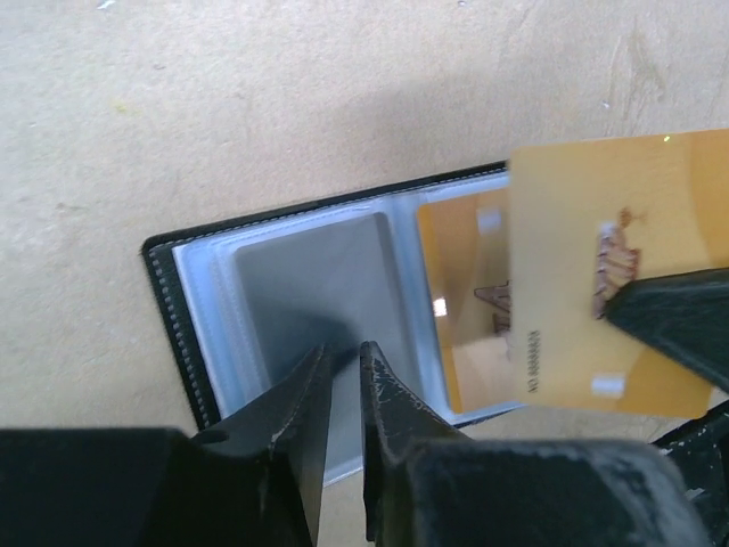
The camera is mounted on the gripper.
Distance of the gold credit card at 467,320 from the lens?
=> 6.7 inches
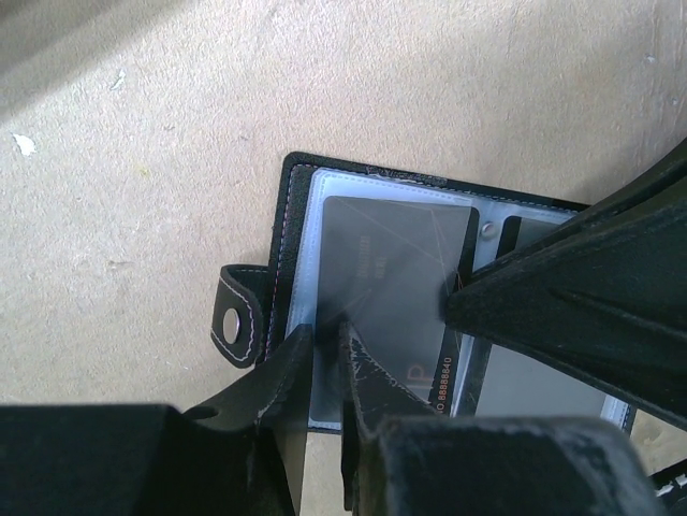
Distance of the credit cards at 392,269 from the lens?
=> 6.0 inches
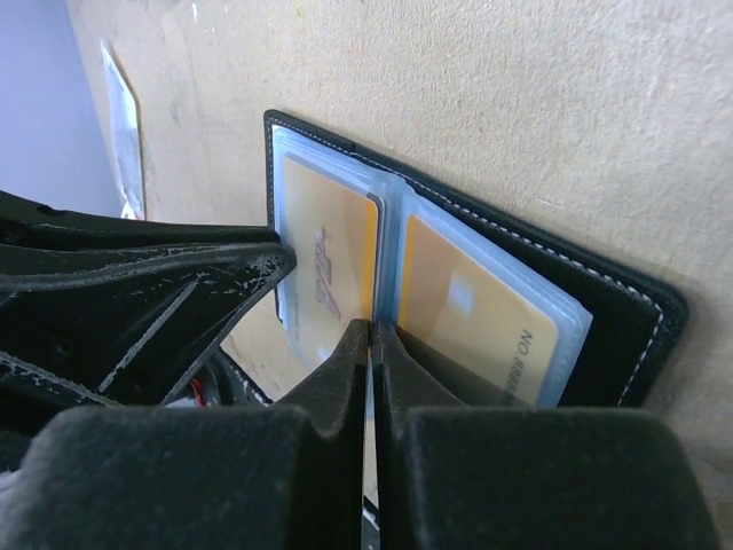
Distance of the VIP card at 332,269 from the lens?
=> 6.2 inches
